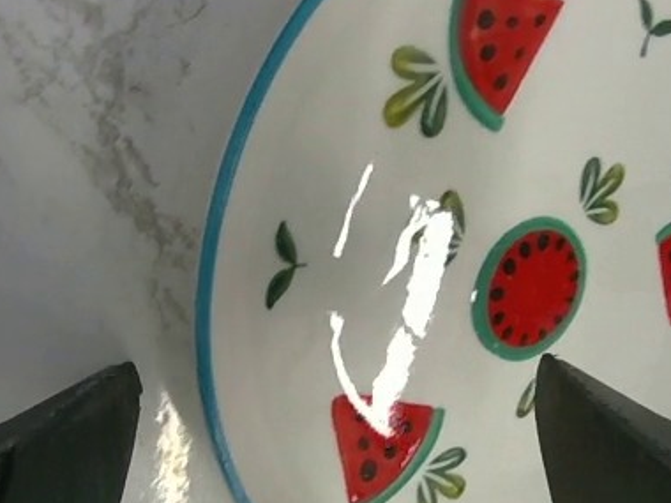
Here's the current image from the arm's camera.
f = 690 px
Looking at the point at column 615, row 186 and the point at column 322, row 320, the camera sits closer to the point at column 322, row 320.
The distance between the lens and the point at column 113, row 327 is 147 millimeters.
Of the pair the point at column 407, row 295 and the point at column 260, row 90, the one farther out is the point at column 407, row 295.
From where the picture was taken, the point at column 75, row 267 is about 141 millimeters away.
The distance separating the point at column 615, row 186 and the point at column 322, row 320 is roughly 98 millimeters.
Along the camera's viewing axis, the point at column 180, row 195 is 148 millimeters out.
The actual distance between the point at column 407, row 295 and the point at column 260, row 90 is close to 63 millimeters.
